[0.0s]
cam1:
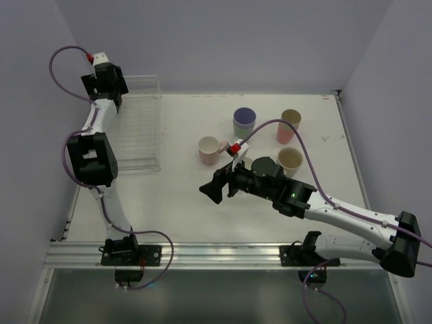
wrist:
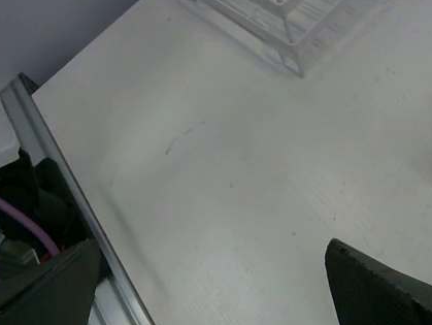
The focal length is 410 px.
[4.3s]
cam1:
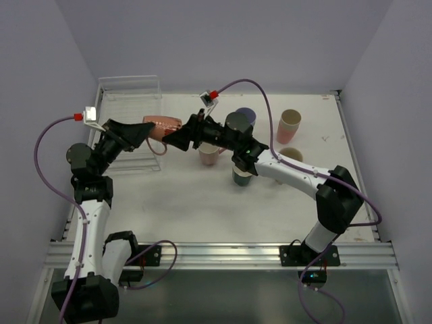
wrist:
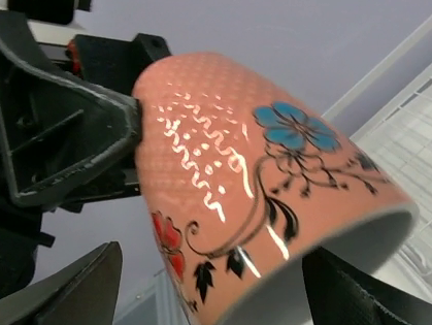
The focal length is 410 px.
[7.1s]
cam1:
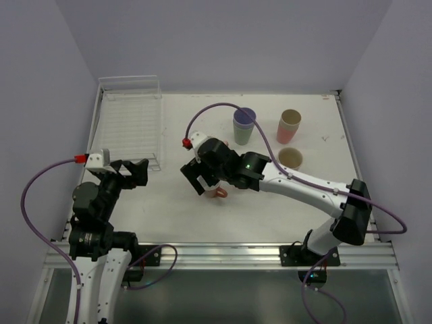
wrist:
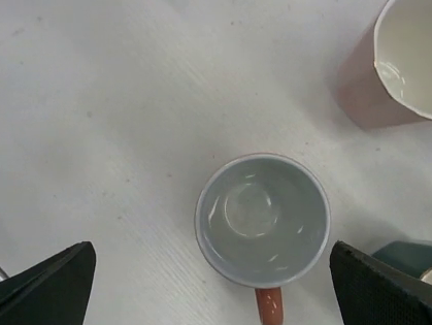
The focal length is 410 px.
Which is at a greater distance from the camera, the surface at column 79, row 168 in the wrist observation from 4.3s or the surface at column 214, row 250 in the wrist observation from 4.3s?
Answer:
My answer is the surface at column 79, row 168 in the wrist observation from 4.3s.
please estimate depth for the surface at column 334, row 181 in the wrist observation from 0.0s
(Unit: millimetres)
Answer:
It's roughly 390 millimeters from the lens.
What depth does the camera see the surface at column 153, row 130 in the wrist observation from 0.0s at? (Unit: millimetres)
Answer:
About 506 millimeters from the camera.
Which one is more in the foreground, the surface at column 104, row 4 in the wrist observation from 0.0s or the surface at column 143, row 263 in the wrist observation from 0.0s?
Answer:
The surface at column 143, row 263 in the wrist observation from 0.0s is closer.
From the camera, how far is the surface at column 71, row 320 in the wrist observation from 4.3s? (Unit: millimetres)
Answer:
94 millimeters.
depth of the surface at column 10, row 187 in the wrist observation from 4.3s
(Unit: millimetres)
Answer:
Close to 184 millimeters.
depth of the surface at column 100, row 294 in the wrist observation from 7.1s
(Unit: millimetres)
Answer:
340 millimeters.
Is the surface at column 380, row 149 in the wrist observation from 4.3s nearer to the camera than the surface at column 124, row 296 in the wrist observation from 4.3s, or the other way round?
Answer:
The surface at column 380, row 149 in the wrist observation from 4.3s, by the look of it.
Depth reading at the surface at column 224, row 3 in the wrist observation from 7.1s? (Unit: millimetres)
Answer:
Roughly 353 millimeters.
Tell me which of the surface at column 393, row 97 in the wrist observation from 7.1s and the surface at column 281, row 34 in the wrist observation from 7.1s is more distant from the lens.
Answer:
The surface at column 281, row 34 in the wrist observation from 7.1s is further away.
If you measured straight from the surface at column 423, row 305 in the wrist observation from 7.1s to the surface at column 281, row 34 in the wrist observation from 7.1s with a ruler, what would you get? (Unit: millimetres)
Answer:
My estimate is 302 millimeters.
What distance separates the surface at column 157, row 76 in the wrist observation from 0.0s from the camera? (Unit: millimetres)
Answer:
Looks like 544 millimeters.
